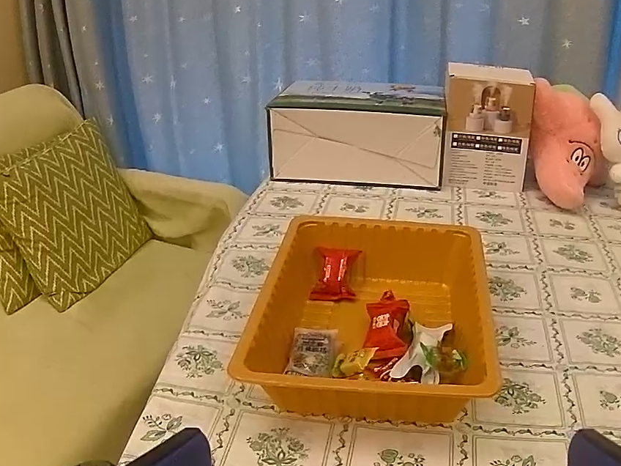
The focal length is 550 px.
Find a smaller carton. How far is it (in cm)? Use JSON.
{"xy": [489, 131], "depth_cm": 80.6}
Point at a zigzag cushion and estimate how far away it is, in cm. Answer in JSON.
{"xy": [61, 212], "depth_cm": 110.1}
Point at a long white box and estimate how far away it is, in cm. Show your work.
Position in the image: (357, 153)
Edges: (268, 130), (442, 138)
Size in pixels = sqrt((442 - 268)^2 + (138 - 130)^2) = 174 px
True size ≈ 26.9 cm
Distance = focal length * true size / size in pixels = 550 * 26.9 / 174 = 85.0 cm
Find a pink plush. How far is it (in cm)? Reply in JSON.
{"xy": [566, 157], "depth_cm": 81.1}
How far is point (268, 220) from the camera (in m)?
0.74
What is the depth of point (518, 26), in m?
0.96
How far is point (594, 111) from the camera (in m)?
0.79
